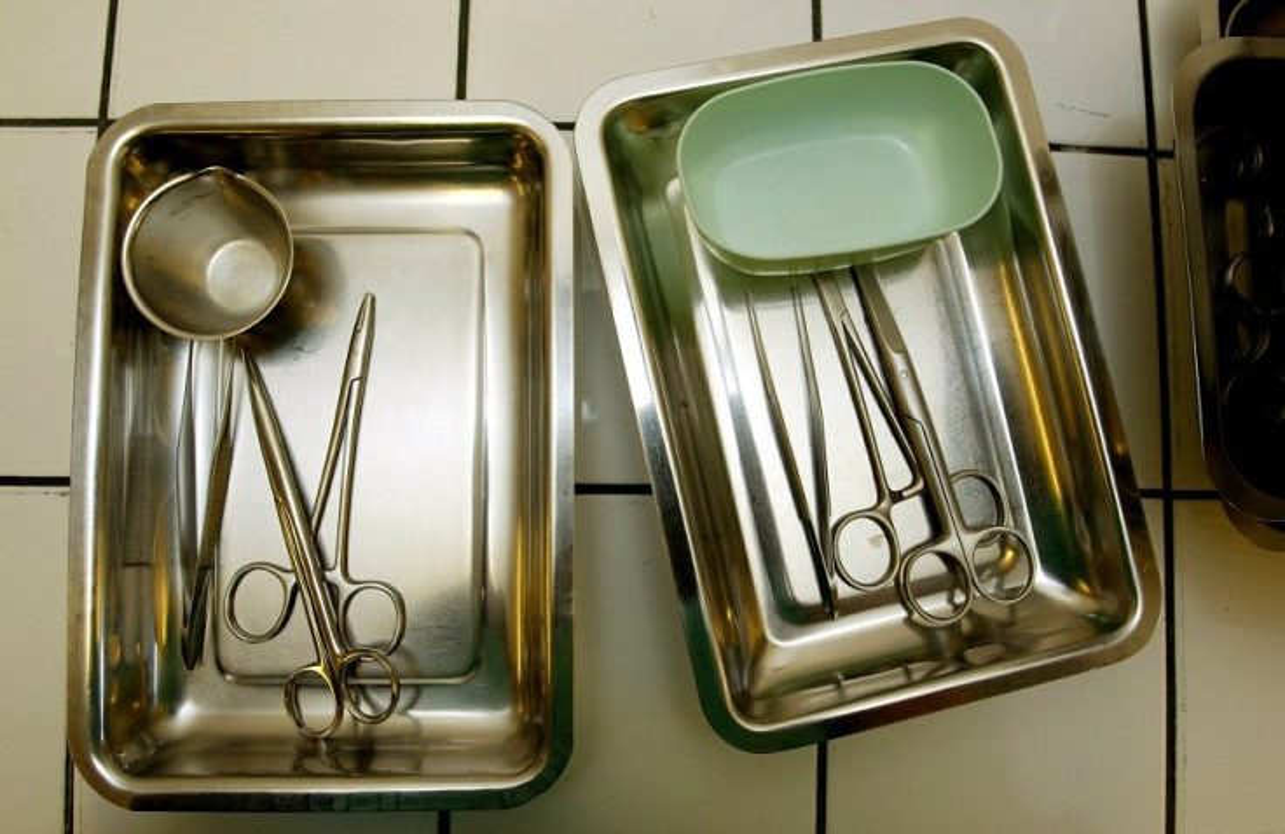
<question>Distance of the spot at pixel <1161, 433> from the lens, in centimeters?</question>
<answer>That's 50.2 cm.</answer>
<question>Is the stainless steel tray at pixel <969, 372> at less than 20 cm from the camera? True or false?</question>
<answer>false</answer>
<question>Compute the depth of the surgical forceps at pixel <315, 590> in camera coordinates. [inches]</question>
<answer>The depth is 17.8 in.</answer>
